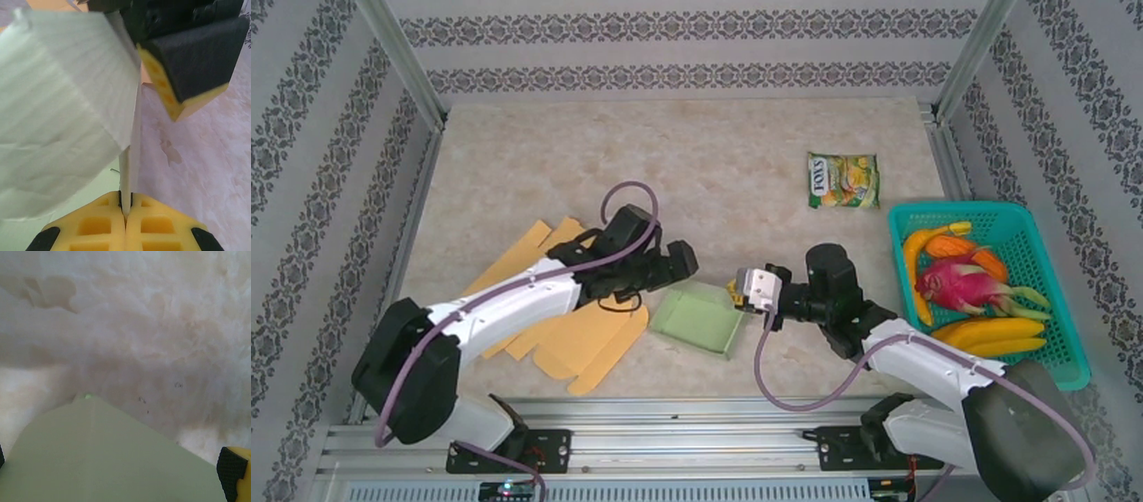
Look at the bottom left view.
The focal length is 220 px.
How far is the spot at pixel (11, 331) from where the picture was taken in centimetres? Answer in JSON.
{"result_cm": 15.2}
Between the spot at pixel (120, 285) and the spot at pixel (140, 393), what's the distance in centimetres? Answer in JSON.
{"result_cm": 10.4}
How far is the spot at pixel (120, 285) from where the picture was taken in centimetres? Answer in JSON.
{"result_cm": 19.9}
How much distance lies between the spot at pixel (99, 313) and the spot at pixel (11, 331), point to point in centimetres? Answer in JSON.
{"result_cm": 7.4}
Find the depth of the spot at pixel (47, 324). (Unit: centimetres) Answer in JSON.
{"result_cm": 16.6}
